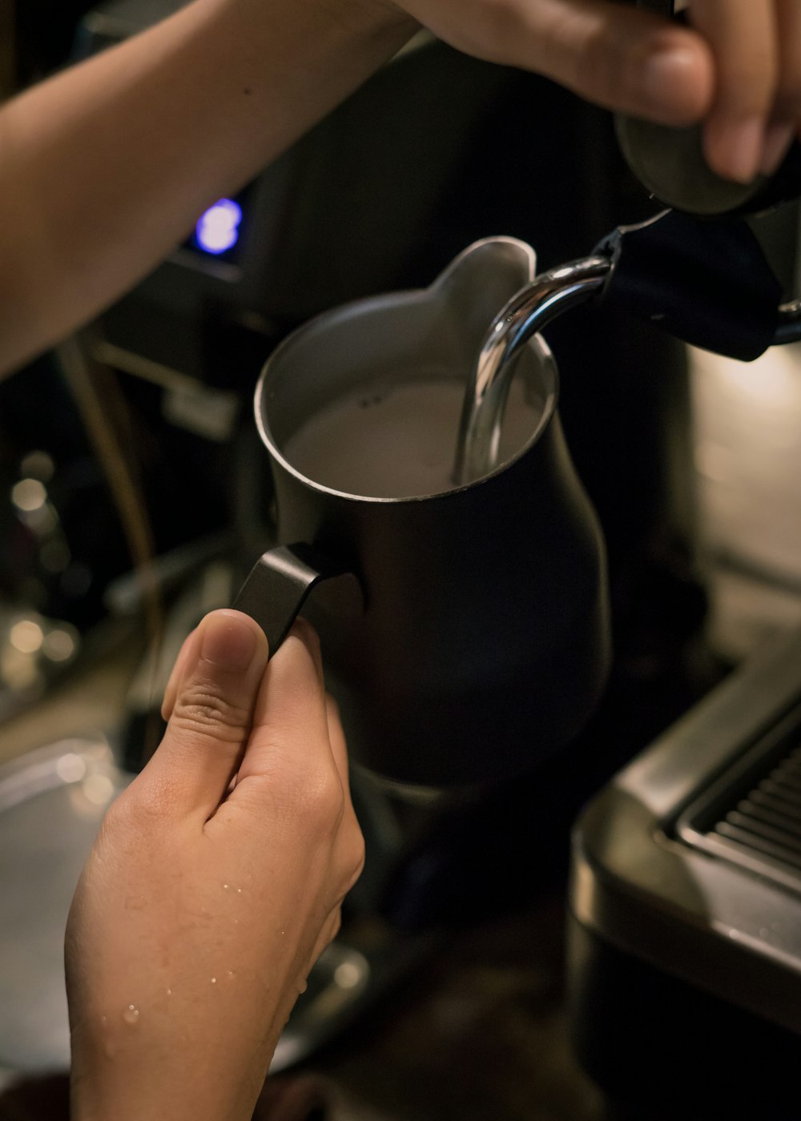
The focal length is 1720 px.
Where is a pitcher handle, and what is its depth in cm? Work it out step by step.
Location: (287, 588)
Endpoints: (247, 614), (332, 557)
Span in the image = sqrt((332 - 247)^2 + (614 - 557)^2) = 102 px
True span: about 2.4 cm
Depth = focal length * true span / span in the image = 1720 * 2.4 / 102 = 40.5 cm
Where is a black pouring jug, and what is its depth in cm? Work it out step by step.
Location: (432, 547)
Endpoints: (387, 296), (481, 781)
Span in the image = sqrt((481 - 387)^2 + (781 - 296)^2) = 494 px
True span: about 12.4 cm
Depth = focal length * true span / span in the image = 1720 * 12.4 / 494 = 43.2 cm
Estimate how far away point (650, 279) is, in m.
0.406
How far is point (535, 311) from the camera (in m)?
0.410
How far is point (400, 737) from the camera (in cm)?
43.9
